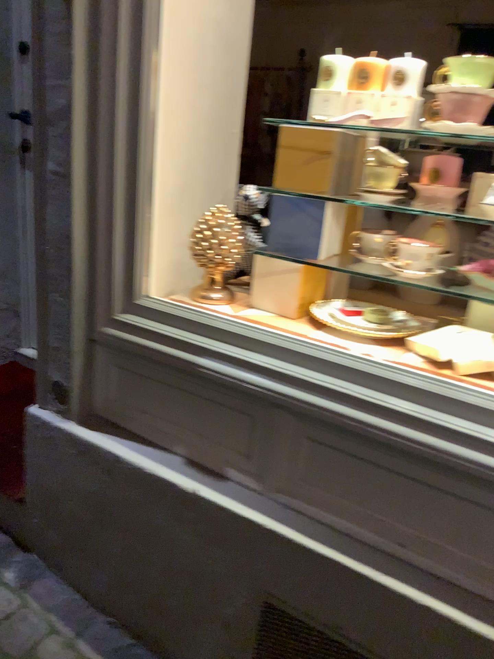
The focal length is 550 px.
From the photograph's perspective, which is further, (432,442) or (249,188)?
(249,188)

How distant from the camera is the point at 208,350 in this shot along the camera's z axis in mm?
1177

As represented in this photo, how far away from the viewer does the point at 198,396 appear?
4.03 ft

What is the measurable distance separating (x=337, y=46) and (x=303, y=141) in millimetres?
3471

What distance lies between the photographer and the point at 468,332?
1156 millimetres

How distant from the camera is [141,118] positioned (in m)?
1.19

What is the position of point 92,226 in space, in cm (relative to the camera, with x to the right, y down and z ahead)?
(-35, -22, 125)

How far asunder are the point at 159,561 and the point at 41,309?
0.67 metres

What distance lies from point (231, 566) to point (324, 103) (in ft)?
3.54

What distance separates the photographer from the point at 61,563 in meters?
1.51

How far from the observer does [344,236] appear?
138 centimetres

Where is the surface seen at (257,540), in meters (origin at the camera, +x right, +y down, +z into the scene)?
(0.02, 0.44, 1.11)

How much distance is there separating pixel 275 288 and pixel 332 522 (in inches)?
22.1

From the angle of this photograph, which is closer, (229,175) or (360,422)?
(360,422)

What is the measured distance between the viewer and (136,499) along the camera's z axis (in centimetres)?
128

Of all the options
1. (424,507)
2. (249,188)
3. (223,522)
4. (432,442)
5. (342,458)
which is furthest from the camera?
(249,188)

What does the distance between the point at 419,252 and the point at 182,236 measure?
61 centimetres

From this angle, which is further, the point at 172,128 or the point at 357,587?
the point at 172,128

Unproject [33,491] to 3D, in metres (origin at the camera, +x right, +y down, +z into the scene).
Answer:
(-0.59, 0.47, 1.51)

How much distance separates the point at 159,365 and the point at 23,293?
1.21 meters

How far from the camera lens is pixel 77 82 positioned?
3.77 ft

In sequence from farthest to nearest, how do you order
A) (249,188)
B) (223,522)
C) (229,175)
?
(229,175) > (249,188) > (223,522)

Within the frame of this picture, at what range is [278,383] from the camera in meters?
1.09
